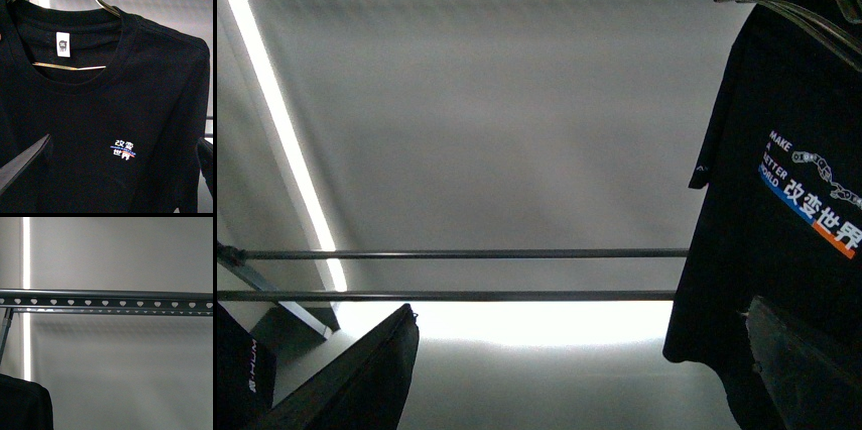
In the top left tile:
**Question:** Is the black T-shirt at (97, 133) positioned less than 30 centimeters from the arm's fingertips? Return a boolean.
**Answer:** True

